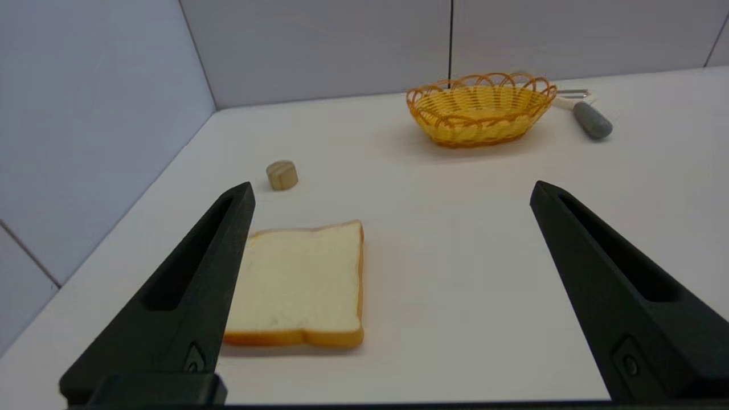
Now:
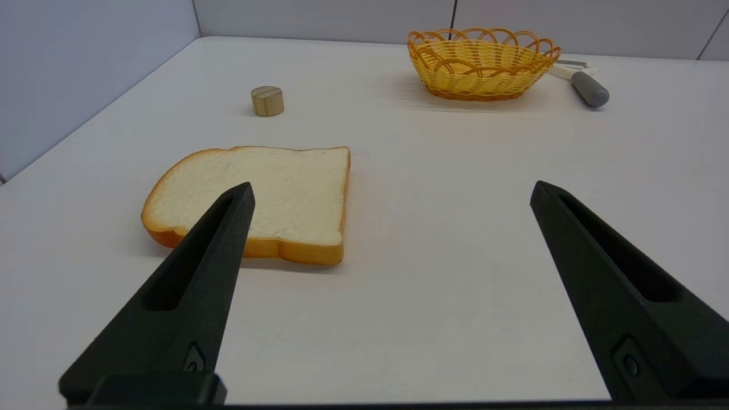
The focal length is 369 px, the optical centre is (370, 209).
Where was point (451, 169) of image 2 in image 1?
[460, 228]
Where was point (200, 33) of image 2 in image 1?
[216, 107]
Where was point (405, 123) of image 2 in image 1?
[413, 181]
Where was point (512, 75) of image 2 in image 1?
[511, 121]
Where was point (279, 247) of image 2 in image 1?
[304, 335]
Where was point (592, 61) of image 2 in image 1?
[594, 85]
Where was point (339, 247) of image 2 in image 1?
[359, 331]
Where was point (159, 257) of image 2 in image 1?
hidden
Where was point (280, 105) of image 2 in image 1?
[294, 177]
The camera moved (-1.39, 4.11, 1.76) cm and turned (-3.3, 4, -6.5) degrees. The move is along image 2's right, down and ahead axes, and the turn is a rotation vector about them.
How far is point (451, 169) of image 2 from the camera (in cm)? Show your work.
Same point in image 1: (460, 228)
Lens distortion: small
With the camera's turn undone = (460, 228) rotated by (3.3, -4, 6.5) degrees = (432, 215)
Parallax in y = 215 - 169 = 46 px
Pixels from centre = 215 - 209 = 6 px
Depth = (focal length × move down - pixels from centre × move ahead) / parallax = (369 × 4.11 - 6 × 1.76) / 46 = (1516.59 - 10.56) / 46 = 1506.03 / 46 = 32.7 cm
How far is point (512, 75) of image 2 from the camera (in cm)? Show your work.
Same point in image 1: (511, 121)
Lens distortion: small
With the camera's turn undone = (511, 121) rotated by (3.3, -4, 6.5) degrees = (494, 116)
Parallax in y = 116 - 75 = 41 px
Pixels from centre = 116 - 209 = -93 px
Depth = (focal length × move down - pixels from centre × move ahead) / parallax = (369 × 4.11 - (-93) × 1.76) / 41 = (1516.59 - (-163.68)) / 41 = 1680.27 / 41 = 41.0 cm
